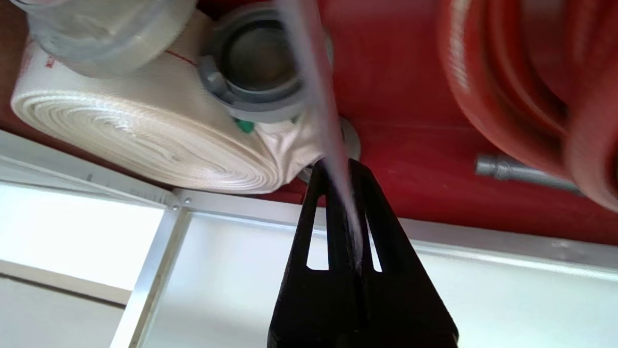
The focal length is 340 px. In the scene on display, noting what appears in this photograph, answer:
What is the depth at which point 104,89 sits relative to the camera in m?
0.24

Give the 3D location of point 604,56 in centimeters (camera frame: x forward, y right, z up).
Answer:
(12.1, 10.5, 4.2)

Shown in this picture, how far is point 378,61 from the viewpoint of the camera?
367mm

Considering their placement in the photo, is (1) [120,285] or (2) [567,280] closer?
(2) [567,280]

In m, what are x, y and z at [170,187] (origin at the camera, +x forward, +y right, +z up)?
(0.501, -0.199, -0.018)

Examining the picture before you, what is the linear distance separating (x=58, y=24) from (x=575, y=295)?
1.659 ft

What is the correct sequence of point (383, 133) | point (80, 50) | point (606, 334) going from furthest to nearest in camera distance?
point (383, 133), point (606, 334), point (80, 50)

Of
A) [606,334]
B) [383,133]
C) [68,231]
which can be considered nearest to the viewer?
[606,334]

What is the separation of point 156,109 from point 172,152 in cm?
12.0

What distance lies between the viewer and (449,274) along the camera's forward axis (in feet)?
1.34

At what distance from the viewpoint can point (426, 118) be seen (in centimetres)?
47.3

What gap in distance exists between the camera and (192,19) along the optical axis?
11.39 inches

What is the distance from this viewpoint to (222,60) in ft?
0.91

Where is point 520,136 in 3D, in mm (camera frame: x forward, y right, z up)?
(218, 135, 24)

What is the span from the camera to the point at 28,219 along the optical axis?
0.66 meters

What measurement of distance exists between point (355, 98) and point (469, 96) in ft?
0.91

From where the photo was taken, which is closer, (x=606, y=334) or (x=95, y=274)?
(x=606, y=334)

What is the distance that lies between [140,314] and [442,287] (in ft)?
1.25

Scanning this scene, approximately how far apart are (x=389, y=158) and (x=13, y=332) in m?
0.74

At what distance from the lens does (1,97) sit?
0.29 meters

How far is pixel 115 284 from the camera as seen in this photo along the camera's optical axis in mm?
576

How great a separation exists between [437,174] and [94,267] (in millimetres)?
581

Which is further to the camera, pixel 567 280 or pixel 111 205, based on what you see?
pixel 111 205
